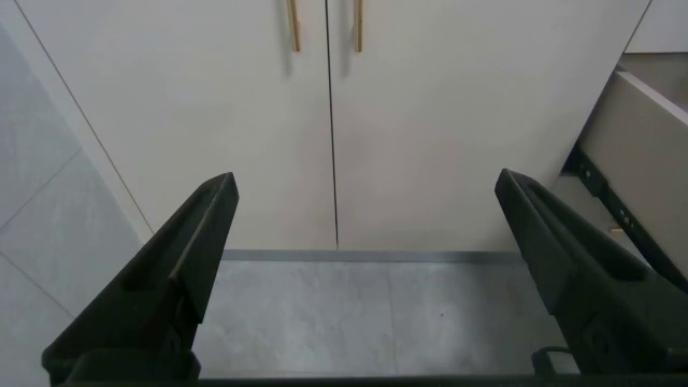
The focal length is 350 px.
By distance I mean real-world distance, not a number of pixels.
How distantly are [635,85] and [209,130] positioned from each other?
654 mm

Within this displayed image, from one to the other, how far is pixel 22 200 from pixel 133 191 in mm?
194

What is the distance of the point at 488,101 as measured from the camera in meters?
0.544

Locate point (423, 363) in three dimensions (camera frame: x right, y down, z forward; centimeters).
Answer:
(17.2, 35.4, 73.5)

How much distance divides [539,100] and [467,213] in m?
0.263

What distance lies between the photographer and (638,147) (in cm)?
48.2

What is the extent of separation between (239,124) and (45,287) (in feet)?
1.324

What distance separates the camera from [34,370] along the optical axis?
52.5cm

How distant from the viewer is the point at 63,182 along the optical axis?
1.908ft

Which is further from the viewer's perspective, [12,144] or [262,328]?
[262,328]

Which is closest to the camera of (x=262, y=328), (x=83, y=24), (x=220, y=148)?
(x=83, y=24)

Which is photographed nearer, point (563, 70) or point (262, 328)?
point (563, 70)

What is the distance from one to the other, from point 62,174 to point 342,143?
475mm

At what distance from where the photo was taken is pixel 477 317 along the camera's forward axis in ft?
2.652

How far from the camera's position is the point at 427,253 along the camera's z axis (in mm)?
902

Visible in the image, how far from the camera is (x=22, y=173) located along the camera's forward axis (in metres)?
0.508

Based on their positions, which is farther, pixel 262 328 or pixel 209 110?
pixel 262 328

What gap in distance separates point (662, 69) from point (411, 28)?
0.387 metres

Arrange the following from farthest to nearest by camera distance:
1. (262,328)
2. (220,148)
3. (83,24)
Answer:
(262,328), (220,148), (83,24)

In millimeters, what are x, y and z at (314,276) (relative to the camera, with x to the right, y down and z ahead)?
(-72, 205, 903)

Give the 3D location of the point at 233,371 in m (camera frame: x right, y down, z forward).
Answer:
(-0.230, 0.368, 0.731)

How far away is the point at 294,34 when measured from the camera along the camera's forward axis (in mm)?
456

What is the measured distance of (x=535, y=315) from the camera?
808 mm
